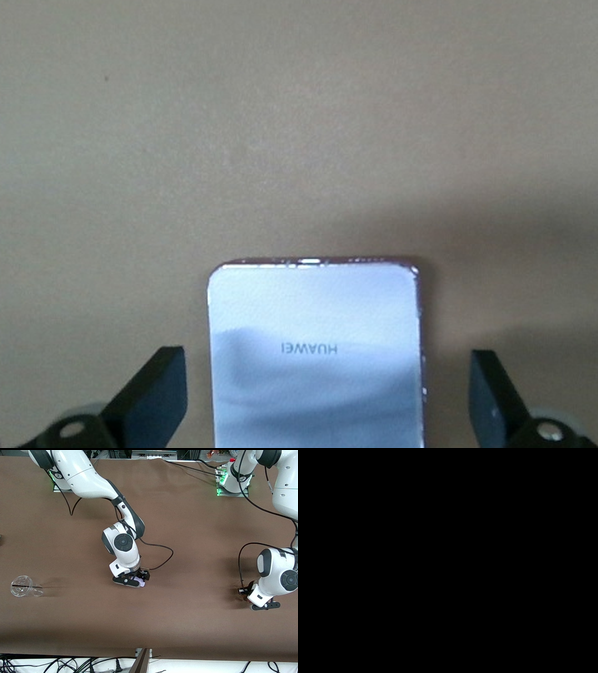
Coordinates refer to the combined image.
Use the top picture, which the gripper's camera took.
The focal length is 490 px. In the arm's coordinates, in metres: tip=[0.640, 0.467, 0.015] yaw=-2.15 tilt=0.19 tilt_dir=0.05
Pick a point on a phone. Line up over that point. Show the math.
Phone: pixel (317, 367)
Going straight down, the gripper lands at: (334, 359)
Gap right in the picture ≈ -0.006 m
Gap up in the picture ≈ -0.003 m
Picture right, in the arm's axes = (cos(yaw), sin(yaw)) = (cos(-2.15), sin(-2.15)) = (-0.547, -0.837)
Picture up, in the arm's axes = (-sin(yaw), cos(yaw)) = (0.837, -0.547)
Move = gap right * picture right + gap up * picture up = -0.006 * (-0.547, -0.837) + (-0.003) * (0.837, -0.547) = (0.001, 0.007) m
Goal = tip + move = (0.640, 0.467) + (0.001, 0.007) = (0.641, 0.474) m
Length of the move = sqrt(0.001^2 + 0.007^2) = 0.007 m
Already lined up (within 0.02 m)? 0.007 < 0.02, so yes
